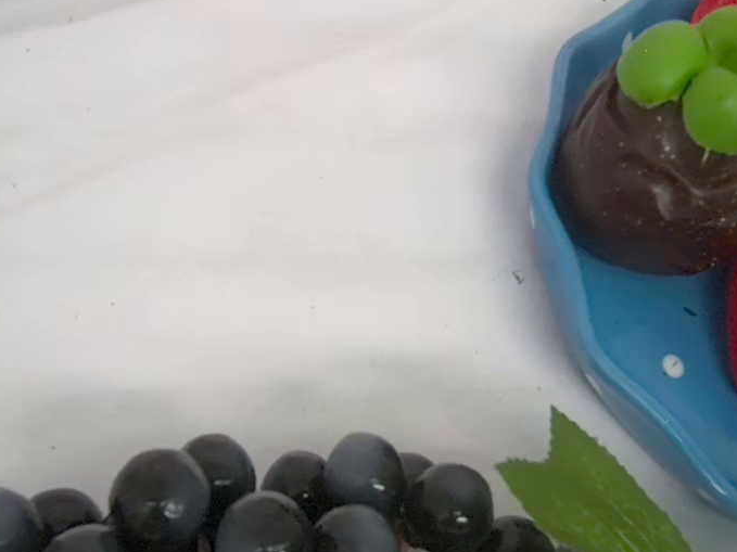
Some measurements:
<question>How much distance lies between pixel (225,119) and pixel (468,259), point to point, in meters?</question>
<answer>about 0.084 meters</answer>
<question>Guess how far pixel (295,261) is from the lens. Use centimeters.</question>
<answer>about 21.2 centimeters</answer>
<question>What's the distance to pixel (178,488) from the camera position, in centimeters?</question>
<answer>about 13.2 centimeters</answer>
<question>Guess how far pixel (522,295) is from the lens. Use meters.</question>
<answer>about 0.226 meters</answer>
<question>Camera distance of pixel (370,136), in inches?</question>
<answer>about 9.5 inches</answer>
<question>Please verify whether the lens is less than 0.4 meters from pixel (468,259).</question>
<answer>yep</answer>
